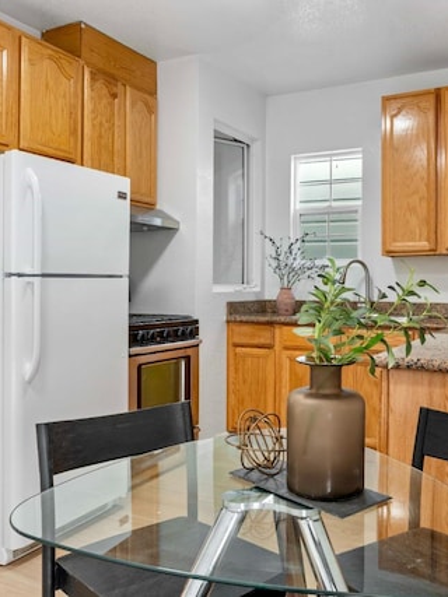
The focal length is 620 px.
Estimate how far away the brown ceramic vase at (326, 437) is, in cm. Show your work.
Opposite edges: (326, 363), (326, 500)
Real span ~ 25.1 cm
Apparent span = 500 - 363 = 137 px
Depth = focal length * real span / apparent span = 620 * 25.1 / 137 = 113.6 cm
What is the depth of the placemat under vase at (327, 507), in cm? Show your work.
Opposite edges: (231, 471), (386, 502)
Real span ~ 30.1 cm
Apparent span = sqrt((386 - 231)**2 + (502 - 471)**2) = 158 px
Depth = focal length * real span / apparent span = 620 * 30.1 / 158 = 118.1 cm
